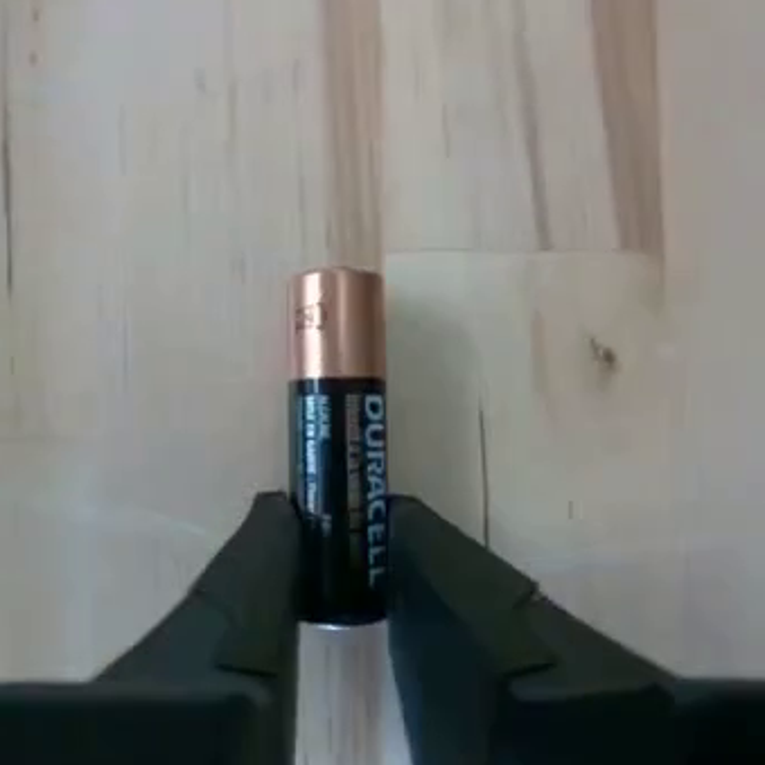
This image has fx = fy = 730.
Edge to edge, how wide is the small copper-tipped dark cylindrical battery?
Roughly 0.4 inches
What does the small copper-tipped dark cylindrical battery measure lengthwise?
Roughly 1.7 inches
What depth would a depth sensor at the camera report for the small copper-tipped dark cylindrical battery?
Roughly 3.5 inches
